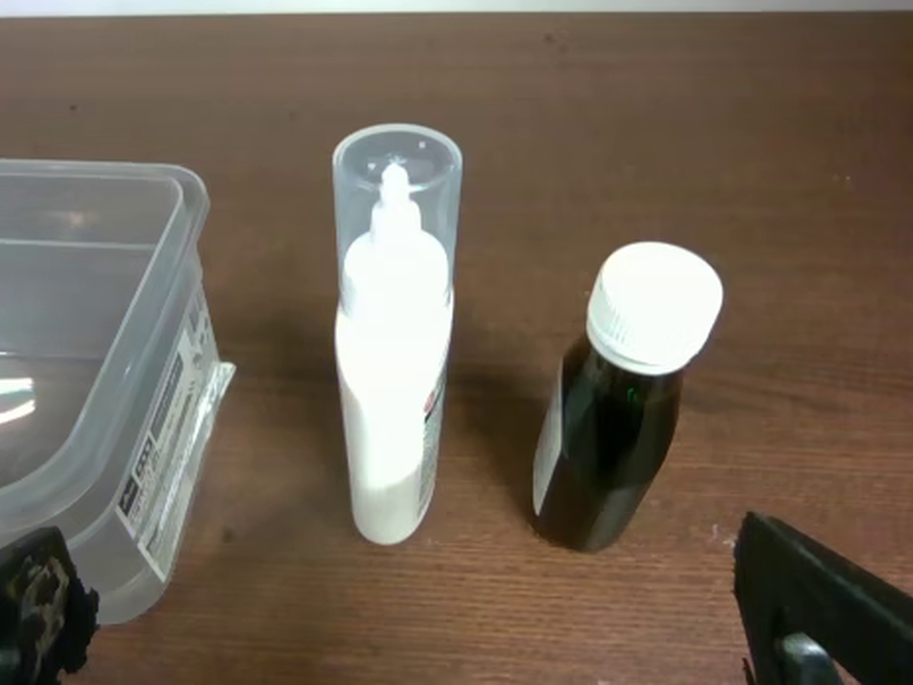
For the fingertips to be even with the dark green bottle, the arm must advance 7.9 cm.
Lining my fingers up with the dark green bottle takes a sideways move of 6.4 cm right.
